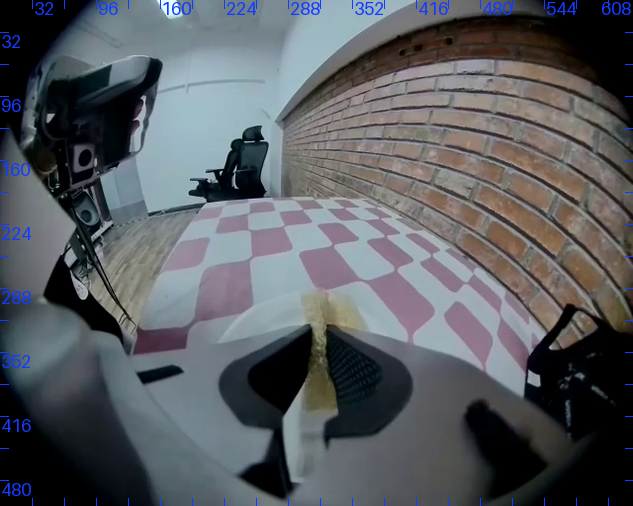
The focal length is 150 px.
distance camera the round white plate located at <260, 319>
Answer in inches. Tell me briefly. 5.4 in from the camera.
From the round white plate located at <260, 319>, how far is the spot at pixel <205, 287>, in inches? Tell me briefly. 3.4 in
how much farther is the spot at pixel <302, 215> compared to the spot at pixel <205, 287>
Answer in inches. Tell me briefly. Around 8.4 in, I think.
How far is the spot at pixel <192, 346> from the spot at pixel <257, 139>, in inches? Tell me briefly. Roughly 80.2 in.
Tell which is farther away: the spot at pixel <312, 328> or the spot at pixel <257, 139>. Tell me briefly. the spot at pixel <257, 139>
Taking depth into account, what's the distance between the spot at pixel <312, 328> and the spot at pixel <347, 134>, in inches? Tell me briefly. About 35.2 in.
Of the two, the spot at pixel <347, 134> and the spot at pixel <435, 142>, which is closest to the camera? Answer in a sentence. That would be the spot at pixel <435, 142>.
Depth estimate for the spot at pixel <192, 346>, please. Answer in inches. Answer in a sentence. The depth is 3.9 in.
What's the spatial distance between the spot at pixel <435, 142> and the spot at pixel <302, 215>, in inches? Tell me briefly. approx 17.4 in
